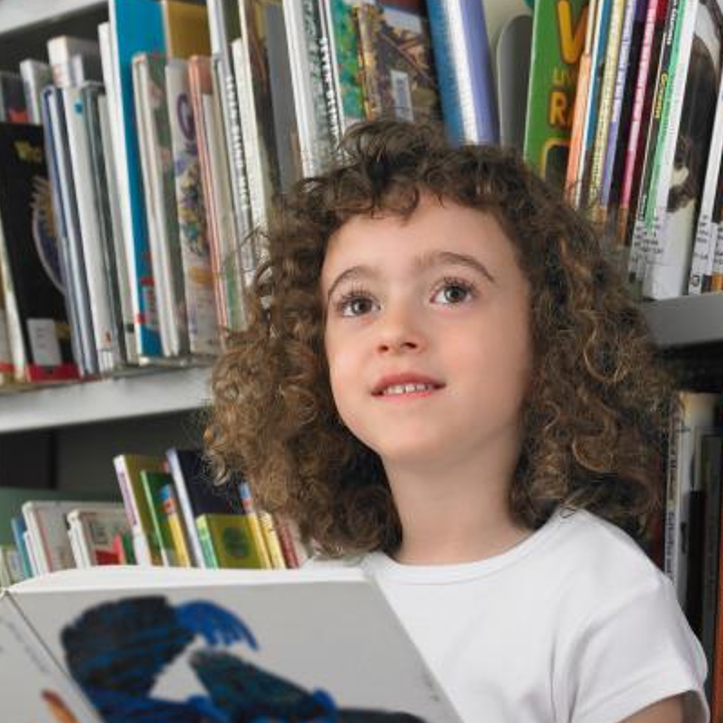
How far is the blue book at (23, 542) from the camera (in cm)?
165.2
